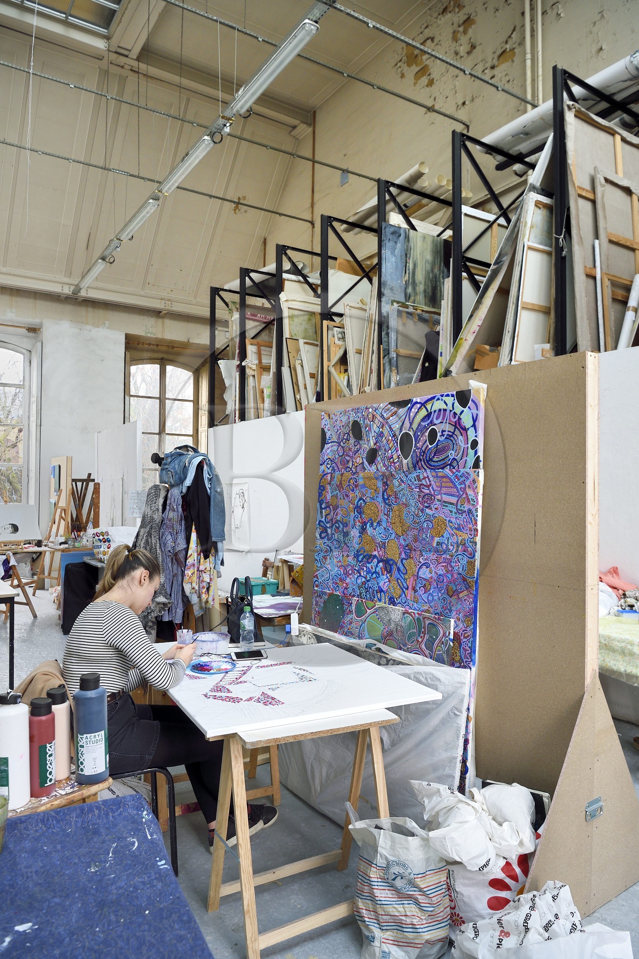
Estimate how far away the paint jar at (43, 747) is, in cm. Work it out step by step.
Edges: (40, 697), (42, 797)
Physical size ≈ 24.9 cm
Apparent size = √((42 - 40)² + (797 - 697)²) = 100 px
Focal length ≈ 640 px
Distance from the camera = focal length · physical size / apparent size = 640 · 24.9 / 100 = 159.4 cm
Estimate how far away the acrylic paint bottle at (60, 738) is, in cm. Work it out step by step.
Edges: (57, 687), (67, 777)
Physical size ≈ 24.1 cm
Apparent size = √((67 - 57)² + (777 - 687)²) = 91 px
Distance from the camera = focal length · physical size / apparent size = 640 · 24.1 / 91 = 169.5 cm
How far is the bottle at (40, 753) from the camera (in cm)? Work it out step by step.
Edges: (42, 697), (42, 797)
Physical size ≈ 24.9 cm
Apparent size = 797 - 697 = 100 px
Distance from the camera = focal length · physical size / apparent size = 640 · 24.9 / 100 = 159.4 cm
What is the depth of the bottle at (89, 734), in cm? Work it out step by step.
Edges: (89, 672), (92, 783)
Physical size ≈ 29.1 cm
Apparent size = √((92 - 89)² + (783 - 672)²) = 111 px
Distance from the camera = focal length · physical size / apparent size = 640 · 29.1 / 111 = 167.8 cm
